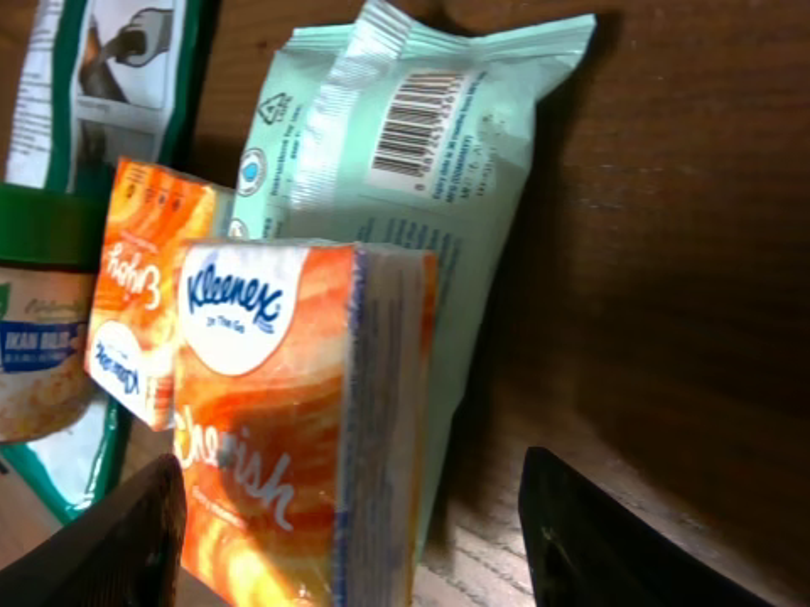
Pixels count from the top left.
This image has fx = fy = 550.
(1) Determine the lateral and vertical displacement of the end effector required to align it with the blue-green packet at <387, 157> in the gripper frame. No need to be exact.
Solution: Right by 9mm and up by 50mm.
(2) Advance the TCP 31mm along its approach direction: would it remain short of the blue-green packet at <387, 157>?
Solution: Yes.
